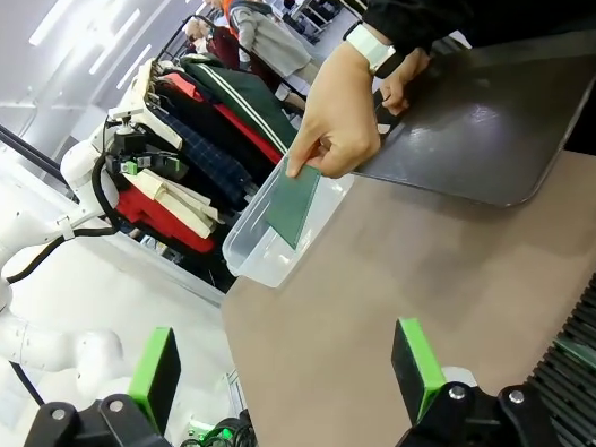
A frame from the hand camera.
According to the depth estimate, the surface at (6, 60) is 2.30 metres from the camera.
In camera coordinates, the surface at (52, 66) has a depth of 3.29 metres.
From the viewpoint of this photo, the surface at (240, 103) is 1.79 metres away.
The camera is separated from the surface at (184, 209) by 1.97 metres.
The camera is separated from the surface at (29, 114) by 3.47 metres.
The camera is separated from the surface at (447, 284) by 0.49 metres.
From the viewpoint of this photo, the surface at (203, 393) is 0.97 metres away.
